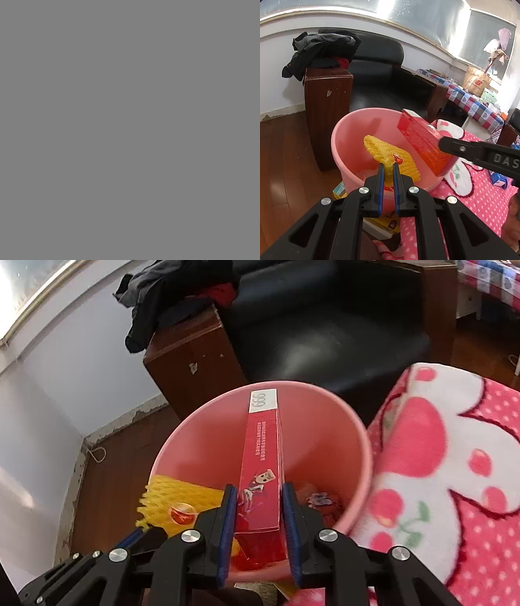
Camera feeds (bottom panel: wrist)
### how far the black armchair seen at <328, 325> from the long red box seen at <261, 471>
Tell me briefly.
Somewhere around 702mm.

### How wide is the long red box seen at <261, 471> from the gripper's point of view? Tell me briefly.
Around 24mm, I'd say.

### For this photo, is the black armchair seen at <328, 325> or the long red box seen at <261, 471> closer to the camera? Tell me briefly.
The long red box, it seems.

